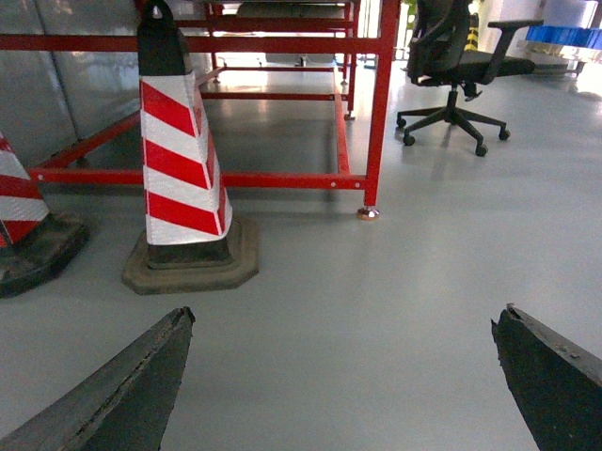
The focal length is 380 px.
Find the distance between the spot at pixel (x=53, y=243) and the camera.
Options: 1.07 m | 2.22 m
=> 1.07 m
Find the distance between the spot at pixel (x=357, y=213) and the camera.
Options: 1.35 m | 2.38 m
=> 1.35 m
Find the distance between the spot at pixel (x=176, y=318) and the camera.
Options: 0.07 m | 0.09 m
=> 0.09 m
Find the distance between the spot at pixel (x=73, y=229) and the camera.
Options: 1.14 m | 2.40 m
=> 1.14 m
Find the distance between the spot at pixel (x=158, y=222) and the camera.
Options: 0.97 m | 0.50 m
=> 0.97 m
Find the distance between the spot at pixel (x=193, y=250) and the camera.
Options: 3.70 m | 1.02 m | 1.94 m | 0.53 m
=> 1.02 m
How far away does the spot at pixel (x=47, y=89) sit from the point where this was shot?
Options: 1.56 m | 3.18 m
=> 1.56 m
